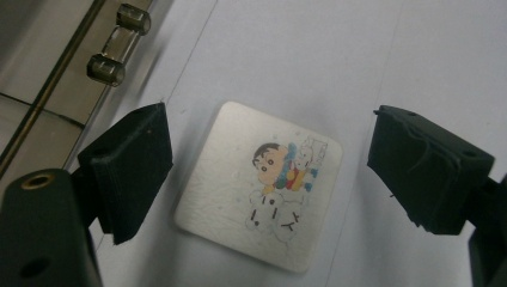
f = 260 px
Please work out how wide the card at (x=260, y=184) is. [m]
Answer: 0.06 m
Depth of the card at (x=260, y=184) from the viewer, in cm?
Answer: 11 cm
